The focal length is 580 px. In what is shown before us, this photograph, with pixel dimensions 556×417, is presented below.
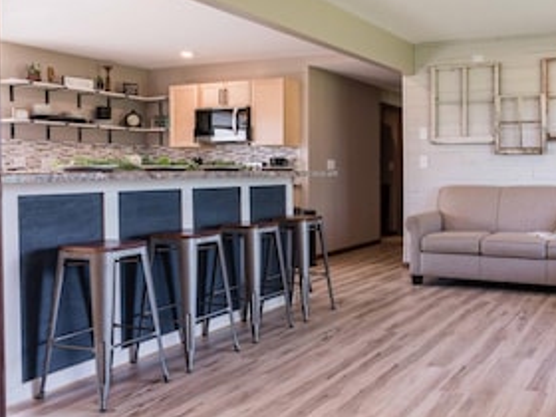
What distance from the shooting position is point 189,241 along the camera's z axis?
10.9 ft

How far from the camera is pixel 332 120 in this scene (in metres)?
7.13

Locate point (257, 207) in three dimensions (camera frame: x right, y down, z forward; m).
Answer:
(-0.12, -0.01, 4.46)

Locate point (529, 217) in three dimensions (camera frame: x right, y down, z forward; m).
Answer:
(2.29, 0.09, 4.98)

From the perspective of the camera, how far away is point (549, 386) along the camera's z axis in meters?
2.60

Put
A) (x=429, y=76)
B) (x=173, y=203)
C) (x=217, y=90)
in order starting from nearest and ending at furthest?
(x=173, y=203), (x=429, y=76), (x=217, y=90)

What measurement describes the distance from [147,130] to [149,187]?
14.1 ft

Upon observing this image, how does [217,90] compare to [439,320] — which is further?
[217,90]

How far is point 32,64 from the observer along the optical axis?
672 cm

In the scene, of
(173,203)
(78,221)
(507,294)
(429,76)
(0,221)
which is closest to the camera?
(0,221)

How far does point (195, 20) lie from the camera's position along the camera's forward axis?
17.2 ft

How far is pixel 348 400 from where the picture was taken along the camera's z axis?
2.64m

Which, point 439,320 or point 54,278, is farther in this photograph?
point 439,320

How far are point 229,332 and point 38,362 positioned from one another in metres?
1.21

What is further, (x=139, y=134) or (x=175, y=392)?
(x=139, y=134)

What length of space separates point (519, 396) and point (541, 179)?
3.29 m

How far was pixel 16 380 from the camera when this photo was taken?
2920 millimetres

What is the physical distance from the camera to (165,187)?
12.0 feet

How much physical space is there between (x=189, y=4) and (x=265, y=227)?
2.03m

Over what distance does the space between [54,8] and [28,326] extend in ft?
10.2

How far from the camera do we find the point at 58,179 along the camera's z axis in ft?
9.75

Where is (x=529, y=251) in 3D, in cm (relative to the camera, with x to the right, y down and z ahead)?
(203, 35, 442)

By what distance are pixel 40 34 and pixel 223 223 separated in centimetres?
327
